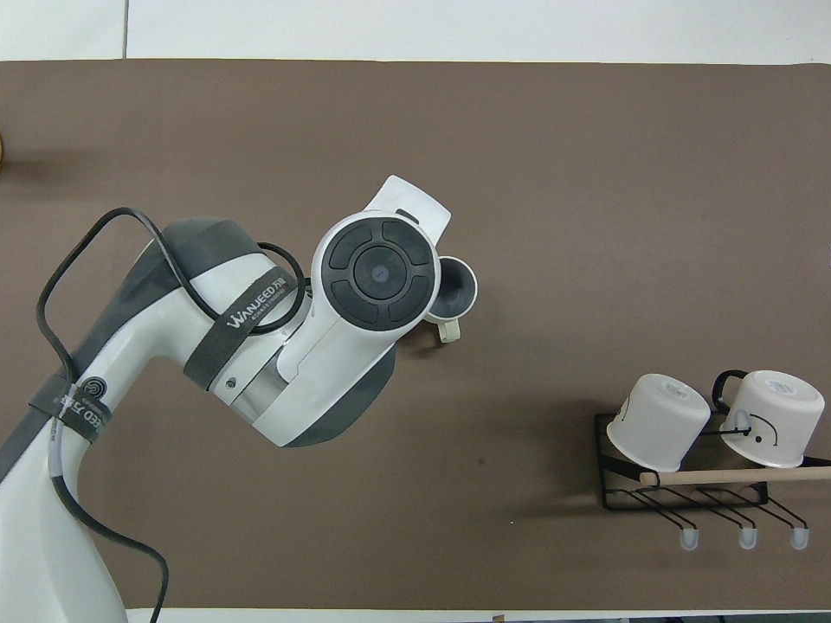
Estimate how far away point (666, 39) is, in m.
0.909
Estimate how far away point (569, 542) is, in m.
0.820
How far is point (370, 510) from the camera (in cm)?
82.8
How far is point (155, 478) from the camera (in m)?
0.831
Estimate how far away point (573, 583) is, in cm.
81.4
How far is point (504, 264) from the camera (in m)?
0.868
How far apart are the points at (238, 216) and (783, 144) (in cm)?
81.8
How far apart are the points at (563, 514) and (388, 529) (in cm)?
24.6
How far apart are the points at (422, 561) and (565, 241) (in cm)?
49.9
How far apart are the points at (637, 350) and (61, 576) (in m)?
0.769
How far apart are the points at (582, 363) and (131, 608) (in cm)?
71.3
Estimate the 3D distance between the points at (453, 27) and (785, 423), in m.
0.705
